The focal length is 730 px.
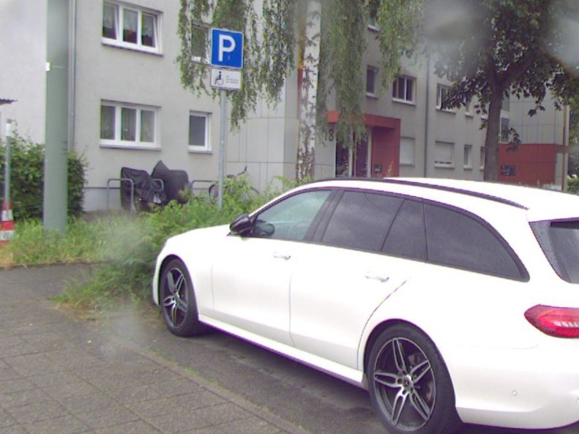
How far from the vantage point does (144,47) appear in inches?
822

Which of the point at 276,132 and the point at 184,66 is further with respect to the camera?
the point at 276,132

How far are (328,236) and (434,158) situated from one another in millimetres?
29677

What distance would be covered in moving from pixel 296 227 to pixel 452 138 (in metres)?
31.0

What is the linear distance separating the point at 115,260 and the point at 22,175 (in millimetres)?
6636

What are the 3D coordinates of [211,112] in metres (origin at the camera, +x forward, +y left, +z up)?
(22.85, 2.37, 3.14)

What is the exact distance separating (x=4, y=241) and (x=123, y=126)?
10952 mm

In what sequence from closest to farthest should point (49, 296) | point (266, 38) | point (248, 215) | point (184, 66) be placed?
point (248, 215) → point (49, 296) → point (184, 66) → point (266, 38)

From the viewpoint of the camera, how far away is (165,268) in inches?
269

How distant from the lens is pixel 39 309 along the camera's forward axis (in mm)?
7289

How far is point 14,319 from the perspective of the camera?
267 inches

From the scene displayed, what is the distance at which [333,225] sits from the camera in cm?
498

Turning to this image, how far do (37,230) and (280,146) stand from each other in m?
12.1

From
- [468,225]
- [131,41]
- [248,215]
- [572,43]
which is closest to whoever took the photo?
[468,225]

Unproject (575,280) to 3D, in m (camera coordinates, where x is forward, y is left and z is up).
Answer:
(4.37, -1.78, -0.38)

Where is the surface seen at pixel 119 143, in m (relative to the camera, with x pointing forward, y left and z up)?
(20.47, 4.61, 1.95)

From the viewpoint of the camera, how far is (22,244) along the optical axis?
10216mm

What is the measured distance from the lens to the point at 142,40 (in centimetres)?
2250

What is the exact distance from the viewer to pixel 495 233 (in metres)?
3.99

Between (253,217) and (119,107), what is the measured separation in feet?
51.2

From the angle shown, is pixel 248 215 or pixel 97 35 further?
pixel 97 35

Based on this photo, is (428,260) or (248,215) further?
(248,215)

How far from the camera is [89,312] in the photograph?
23.5ft
